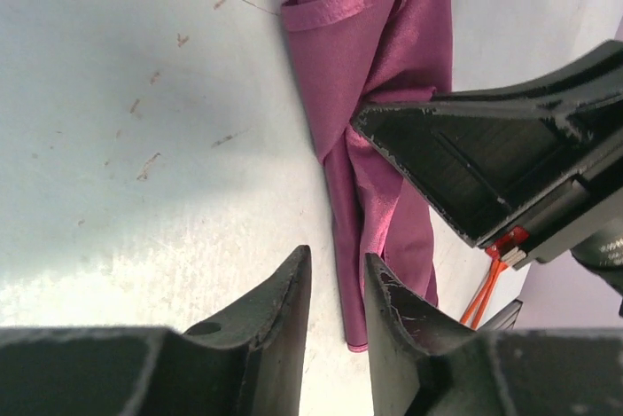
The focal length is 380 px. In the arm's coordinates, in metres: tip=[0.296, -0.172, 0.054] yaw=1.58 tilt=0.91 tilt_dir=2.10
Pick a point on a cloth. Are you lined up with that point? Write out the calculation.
Cloth: pixel (370, 46)
Spot straight below the gripper: (260, 221)
Offset right in the picture: about 0.046 m
Offset up in the picture: about 0.074 m
Picture right, in the arm's axes = (cos(yaw), sin(yaw)) = (cos(1.58), sin(1.58)) = (-0.009, 1.000)
Picture up, in the arm's axes = (-sin(yaw), cos(yaw)) = (-1.000, -0.009)
Move = offset right * picture right + offset up * picture up = 0.046 * (-0.009, 1.000) + 0.074 * (-1.000, -0.009) = (-0.074, 0.045) m
Target = tip + move = (0.296, -0.172) + (-0.074, 0.045) = (0.222, -0.127) m
Distance to move = sqrt((-0.074)^2 + 0.045^2) = 0.087 m
Lined up (within 0.02 m)? 0.087 >= 0.02, so no
